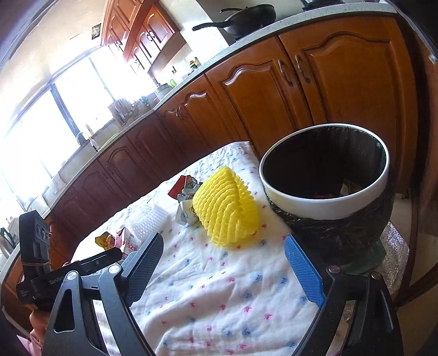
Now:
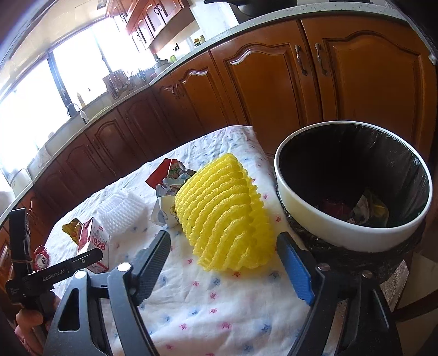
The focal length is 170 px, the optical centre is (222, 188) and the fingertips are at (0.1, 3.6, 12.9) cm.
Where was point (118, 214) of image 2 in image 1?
[147, 221]
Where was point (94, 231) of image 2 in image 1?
[127, 237]
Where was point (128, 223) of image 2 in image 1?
[156, 228]
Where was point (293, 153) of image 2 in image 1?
[275, 160]
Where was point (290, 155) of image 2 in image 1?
[272, 163]
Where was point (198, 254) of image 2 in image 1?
[211, 235]
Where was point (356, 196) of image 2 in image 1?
[339, 185]
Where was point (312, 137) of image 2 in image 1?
[291, 144]
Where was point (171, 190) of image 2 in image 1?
[188, 197]
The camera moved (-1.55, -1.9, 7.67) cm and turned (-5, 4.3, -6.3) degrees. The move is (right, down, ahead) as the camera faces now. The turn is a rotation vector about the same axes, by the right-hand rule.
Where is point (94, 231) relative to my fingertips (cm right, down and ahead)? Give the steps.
In image 1: (127, 237)
Lens distortion: too large to triangulate
Depth by eye ~ 20.8 cm
Right of the camera ~ -20.4 cm
Down from the camera ~ 6.9 cm
Offset = (right, down, depth) - fingertips = (-20.4, 6.9, 20.8) - (0.1, 3.6, 12.9) = (-20.5, 3.3, 7.9) cm
Between the fingers? no
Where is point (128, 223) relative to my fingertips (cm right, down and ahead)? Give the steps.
In image 1: (156, 228)
Lens distortion: too large to triangulate
Depth by eye ~ 23.1 cm
Right of the camera ~ -14.6 cm
Down from the camera ~ 5.5 cm
Offset = (right, down, depth) - fingertips = (-14.6, 5.5, 23.1) - (0.1, 3.6, 12.9) = (-14.7, 1.9, 10.2) cm
Between the fingers? no
